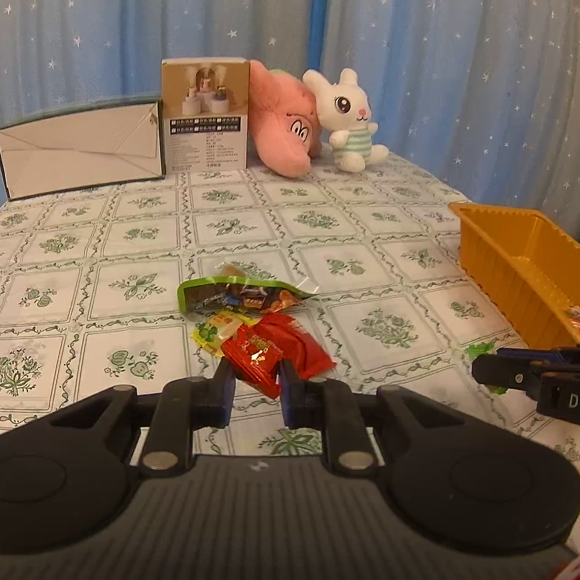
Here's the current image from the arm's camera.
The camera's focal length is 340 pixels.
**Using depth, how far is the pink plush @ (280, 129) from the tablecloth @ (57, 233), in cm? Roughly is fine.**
Somewhere around 36 cm.

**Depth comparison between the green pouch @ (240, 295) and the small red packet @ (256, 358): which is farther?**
The green pouch sits farther back.

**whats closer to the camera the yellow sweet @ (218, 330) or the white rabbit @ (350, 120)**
Going with the yellow sweet.

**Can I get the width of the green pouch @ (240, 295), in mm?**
Around 28 mm across.

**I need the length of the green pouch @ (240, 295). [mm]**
Roughly 101 mm.

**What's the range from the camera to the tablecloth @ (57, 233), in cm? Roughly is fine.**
The camera is 35 cm from the tablecloth @ (57, 233).

